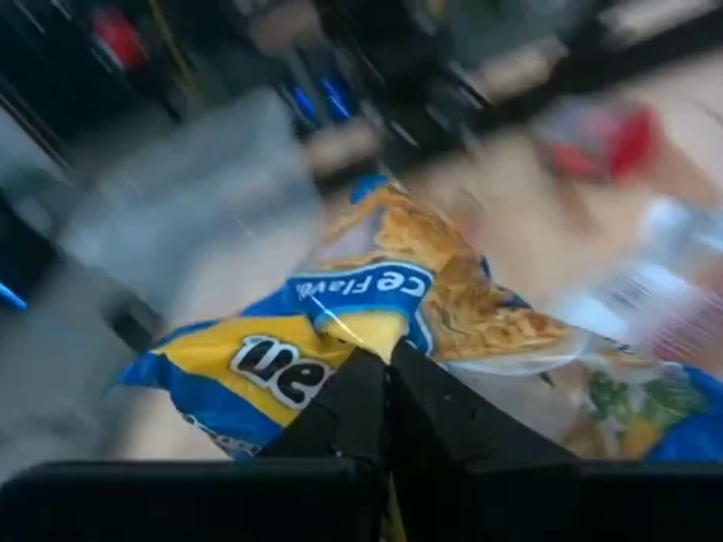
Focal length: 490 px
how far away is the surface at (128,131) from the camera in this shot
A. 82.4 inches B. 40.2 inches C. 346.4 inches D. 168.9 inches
D
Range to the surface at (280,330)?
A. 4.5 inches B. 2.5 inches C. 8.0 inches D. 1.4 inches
A
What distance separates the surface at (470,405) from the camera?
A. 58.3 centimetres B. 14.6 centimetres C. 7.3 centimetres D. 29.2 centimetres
C
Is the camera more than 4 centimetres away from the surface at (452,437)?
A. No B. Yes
B
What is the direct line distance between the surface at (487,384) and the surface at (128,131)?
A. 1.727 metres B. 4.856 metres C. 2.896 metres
B
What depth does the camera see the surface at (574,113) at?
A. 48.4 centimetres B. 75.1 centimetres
A
